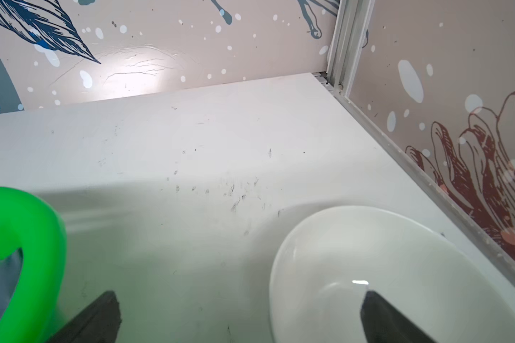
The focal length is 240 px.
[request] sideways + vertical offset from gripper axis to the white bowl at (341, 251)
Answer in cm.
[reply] 7.7 centimeters right, then 4.8 centimeters down.
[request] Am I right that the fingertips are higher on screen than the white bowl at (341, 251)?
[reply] No.
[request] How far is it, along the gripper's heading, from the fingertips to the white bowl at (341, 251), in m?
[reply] 0.075 meters.
